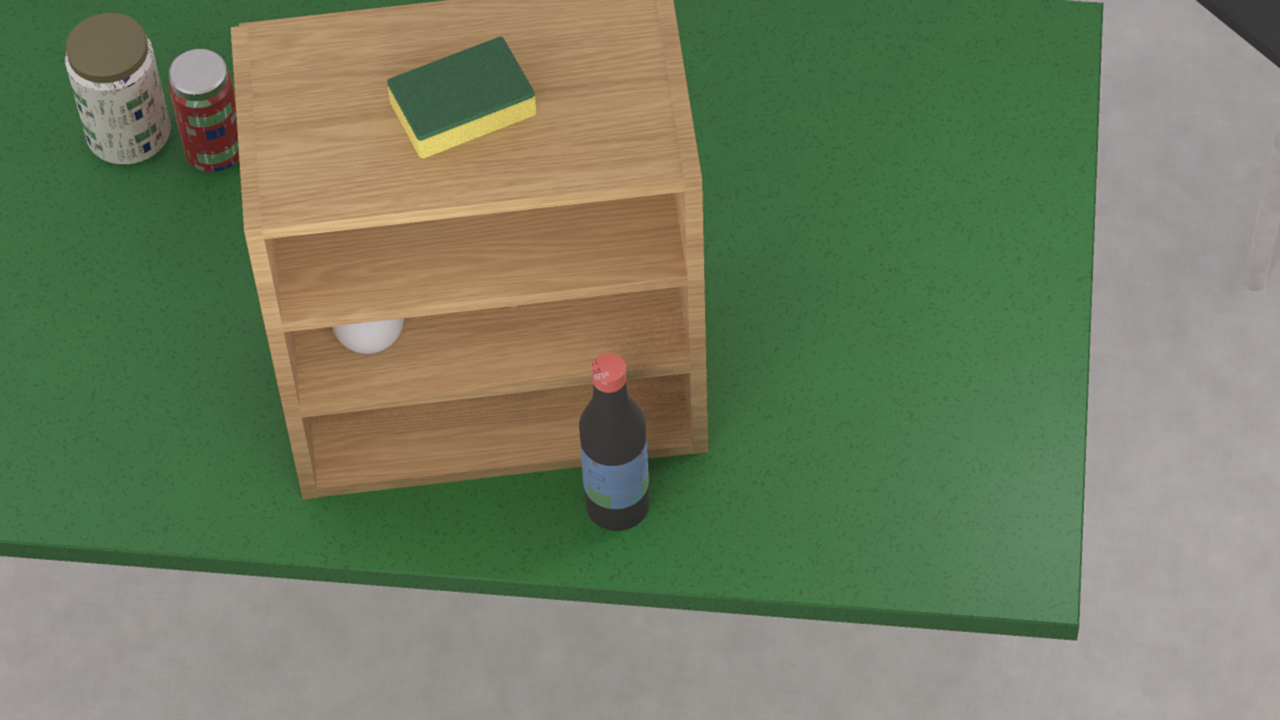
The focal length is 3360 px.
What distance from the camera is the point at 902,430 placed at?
10.396 ft

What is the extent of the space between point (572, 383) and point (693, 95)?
474mm

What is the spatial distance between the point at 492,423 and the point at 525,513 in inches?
3.82

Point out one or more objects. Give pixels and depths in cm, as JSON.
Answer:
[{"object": "jar", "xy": [117, 88], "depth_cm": 326.1}]

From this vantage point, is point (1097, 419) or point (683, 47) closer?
point (683, 47)

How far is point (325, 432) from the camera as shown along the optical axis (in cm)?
316.9

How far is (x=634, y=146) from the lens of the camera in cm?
282.3

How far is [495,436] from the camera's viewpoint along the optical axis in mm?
3161

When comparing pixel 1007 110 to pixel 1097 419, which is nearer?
pixel 1007 110

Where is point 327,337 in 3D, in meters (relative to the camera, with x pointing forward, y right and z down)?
(3.060, -0.285, -0.020)

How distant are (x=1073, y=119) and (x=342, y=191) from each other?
0.888 meters

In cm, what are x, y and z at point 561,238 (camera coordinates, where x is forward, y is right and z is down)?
(294.3, -6.9, -10.6)

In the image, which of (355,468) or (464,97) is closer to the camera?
(464,97)

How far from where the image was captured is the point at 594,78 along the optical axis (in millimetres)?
2864

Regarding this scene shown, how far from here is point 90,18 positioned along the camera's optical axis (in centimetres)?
328.5

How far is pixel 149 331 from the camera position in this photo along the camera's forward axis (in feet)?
10.681

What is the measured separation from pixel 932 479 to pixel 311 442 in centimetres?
58.1

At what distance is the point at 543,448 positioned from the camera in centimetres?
315.2
